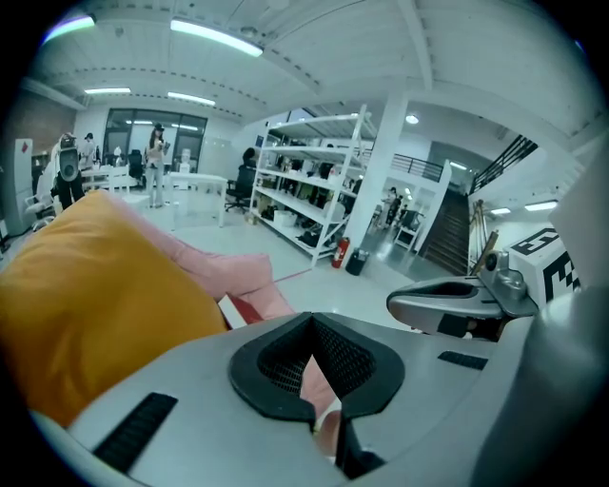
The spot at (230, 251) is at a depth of 1409 mm.
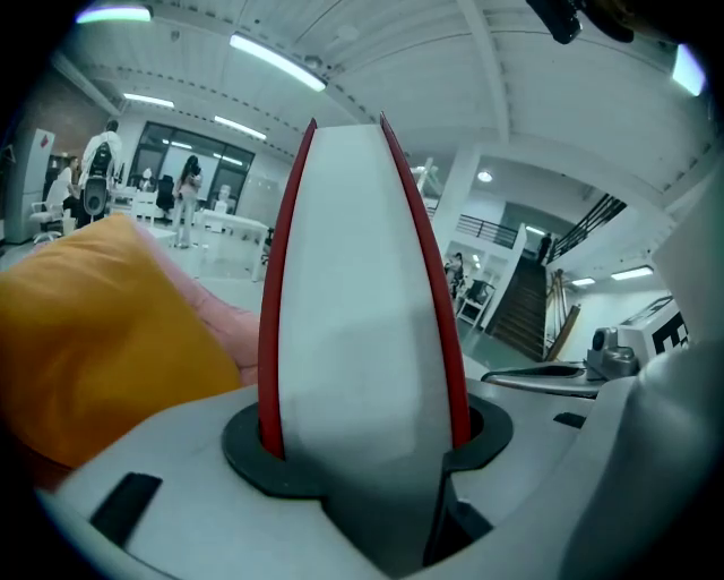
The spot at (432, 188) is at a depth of 1478 mm.
